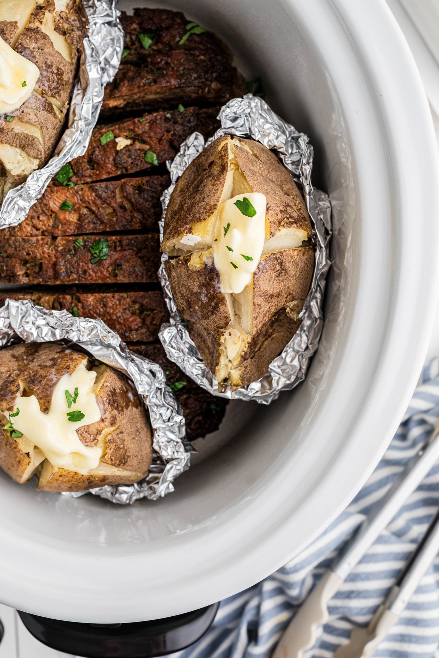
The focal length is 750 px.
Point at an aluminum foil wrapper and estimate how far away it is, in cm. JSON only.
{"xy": [319, 215], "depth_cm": 36.0}
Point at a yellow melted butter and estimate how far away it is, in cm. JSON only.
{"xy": [60, 424], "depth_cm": 34.1}
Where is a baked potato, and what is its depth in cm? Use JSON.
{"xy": [238, 258], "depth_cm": 32.2}
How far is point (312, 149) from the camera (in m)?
0.364
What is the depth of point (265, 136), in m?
0.361
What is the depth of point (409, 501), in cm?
45.5
